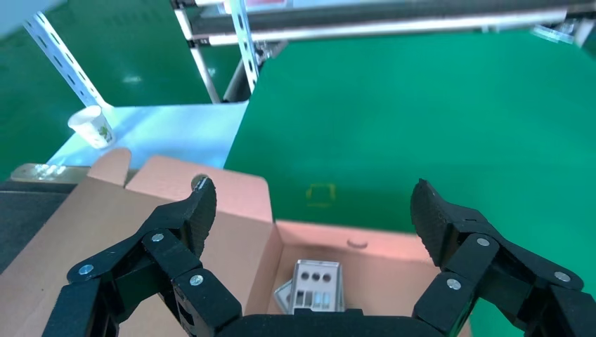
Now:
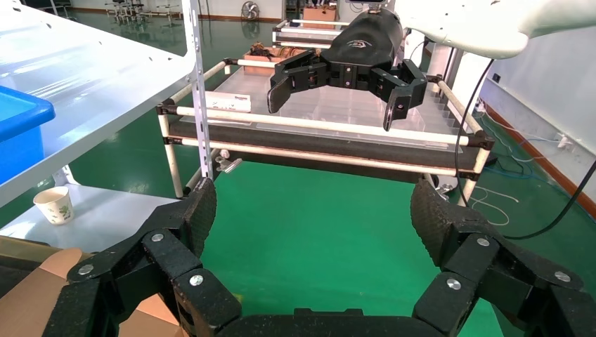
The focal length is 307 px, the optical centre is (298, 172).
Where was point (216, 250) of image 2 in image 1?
[287, 138]
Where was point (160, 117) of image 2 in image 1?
[178, 14]
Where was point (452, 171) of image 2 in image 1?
[562, 14]
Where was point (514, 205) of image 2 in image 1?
out of view
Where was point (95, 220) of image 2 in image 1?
[138, 138]
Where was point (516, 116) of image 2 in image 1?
out of view
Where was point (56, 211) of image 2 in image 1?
[96, 133]
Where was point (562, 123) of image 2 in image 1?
out of view
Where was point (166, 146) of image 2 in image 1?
[193, 50]
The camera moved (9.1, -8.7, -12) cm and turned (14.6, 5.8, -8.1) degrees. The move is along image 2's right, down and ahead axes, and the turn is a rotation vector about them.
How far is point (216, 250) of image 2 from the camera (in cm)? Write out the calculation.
Same point in image 1: (287, 138)
Lens distortion: small
Without the rotation = (287, 138) rotated by (-14.6, -5.8, 8.1) degrees = (255, 213)
Disparity in x = 255 - 216 = 39 px
Pixels from centre = 255 - 298 = -43 px
Depth = (focal length · move right - pixels from centre · move ahead) / disparity = (307 · 9.1 - (-43) · (-12)) / 39 = (2793.7 - 516) / 39 = 2277.7 / 39 = 58.4 cm
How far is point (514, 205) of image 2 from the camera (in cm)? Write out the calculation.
Same point in image 1: out of view, so can't triangulate
Depth ≈ 192.6 cm
